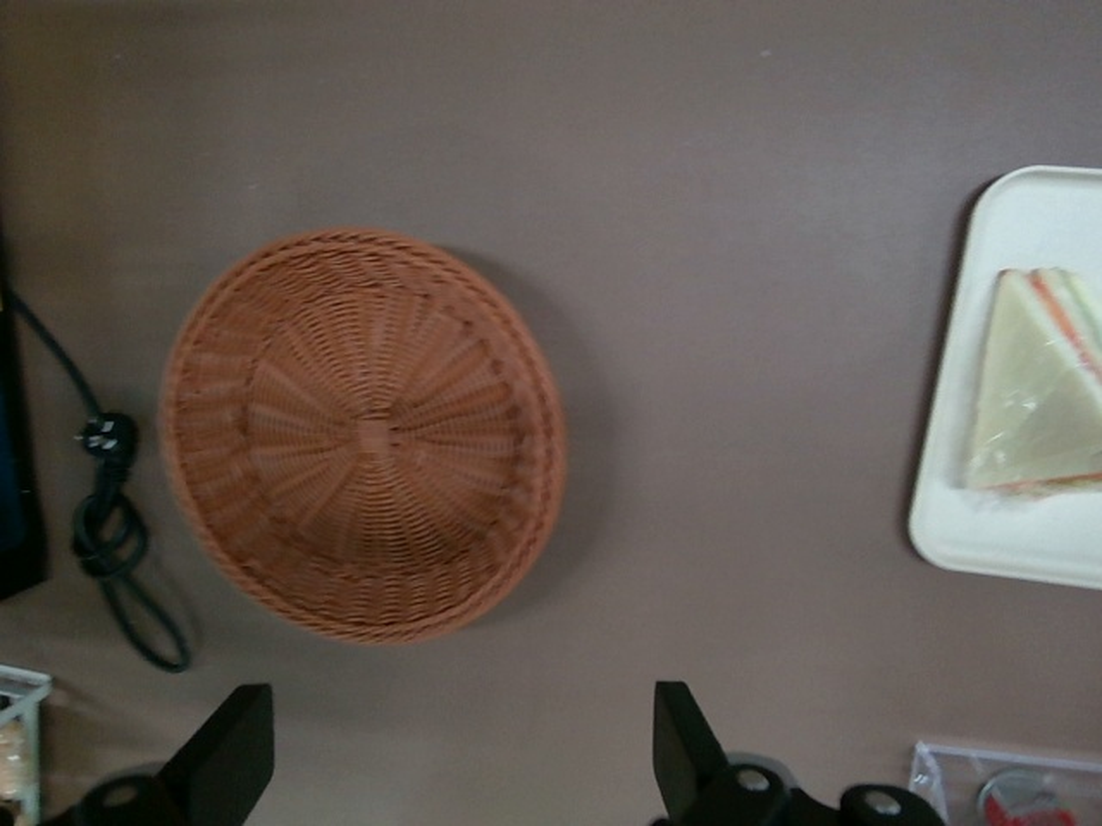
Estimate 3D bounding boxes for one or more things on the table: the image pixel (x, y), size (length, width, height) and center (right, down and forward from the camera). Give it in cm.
brown wicker basket: [360, 431]; [27.8, 27.5, 5.7]; [-13.0, 1.7, 48.3] cm
black coiled cable: [109, 532]; [32.2, 7.4, 3.0]; [-35.7, 6.1, 53.8] cm

